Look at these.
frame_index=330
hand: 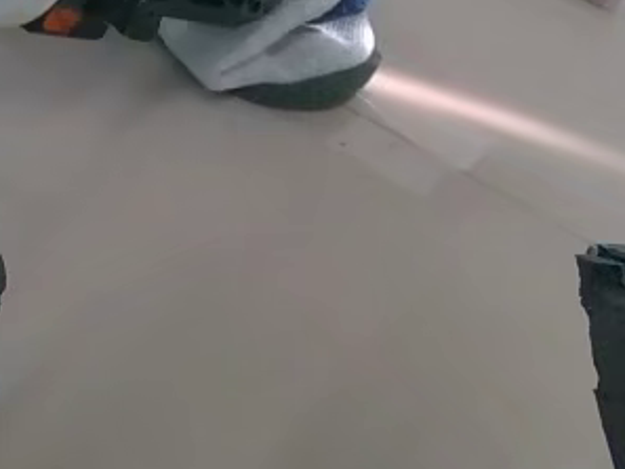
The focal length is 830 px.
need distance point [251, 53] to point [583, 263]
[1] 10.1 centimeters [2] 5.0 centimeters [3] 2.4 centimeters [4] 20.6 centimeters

4

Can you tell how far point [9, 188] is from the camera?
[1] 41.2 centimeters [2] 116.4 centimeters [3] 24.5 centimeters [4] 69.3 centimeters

3

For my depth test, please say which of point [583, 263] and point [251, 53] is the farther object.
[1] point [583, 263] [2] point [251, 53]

2

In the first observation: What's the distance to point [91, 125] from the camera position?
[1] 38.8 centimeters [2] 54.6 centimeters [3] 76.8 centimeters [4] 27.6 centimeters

4

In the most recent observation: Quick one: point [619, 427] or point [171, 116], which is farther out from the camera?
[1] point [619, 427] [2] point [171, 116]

2

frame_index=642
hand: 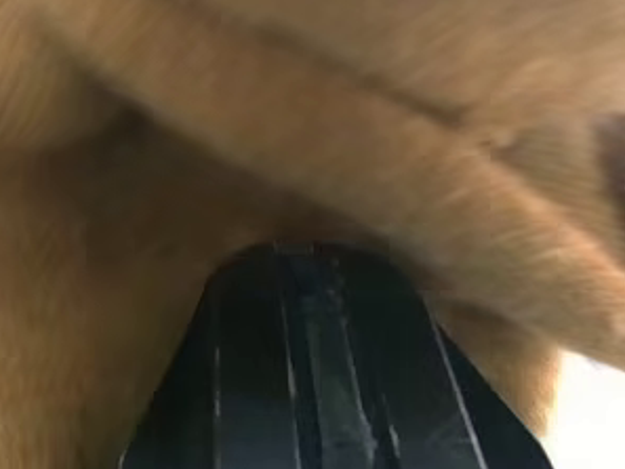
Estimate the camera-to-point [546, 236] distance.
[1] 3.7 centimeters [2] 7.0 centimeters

2

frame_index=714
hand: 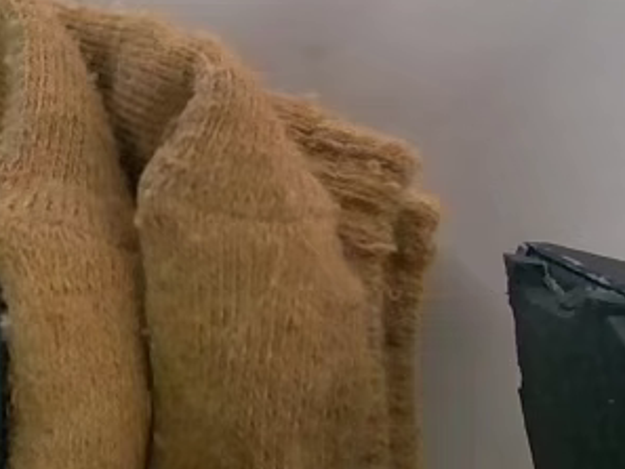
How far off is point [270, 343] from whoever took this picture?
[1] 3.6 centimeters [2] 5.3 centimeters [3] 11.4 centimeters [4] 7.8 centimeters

4

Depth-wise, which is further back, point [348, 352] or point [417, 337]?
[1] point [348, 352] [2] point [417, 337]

2

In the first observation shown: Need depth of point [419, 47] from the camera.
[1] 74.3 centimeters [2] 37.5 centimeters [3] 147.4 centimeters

2

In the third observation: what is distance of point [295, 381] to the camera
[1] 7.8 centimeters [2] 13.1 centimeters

1

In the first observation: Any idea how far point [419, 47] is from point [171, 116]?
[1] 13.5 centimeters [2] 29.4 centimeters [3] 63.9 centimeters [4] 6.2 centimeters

1

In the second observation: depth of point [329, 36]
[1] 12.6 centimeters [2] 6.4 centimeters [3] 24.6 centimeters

2

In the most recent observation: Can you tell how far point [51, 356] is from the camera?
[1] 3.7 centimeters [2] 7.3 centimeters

2

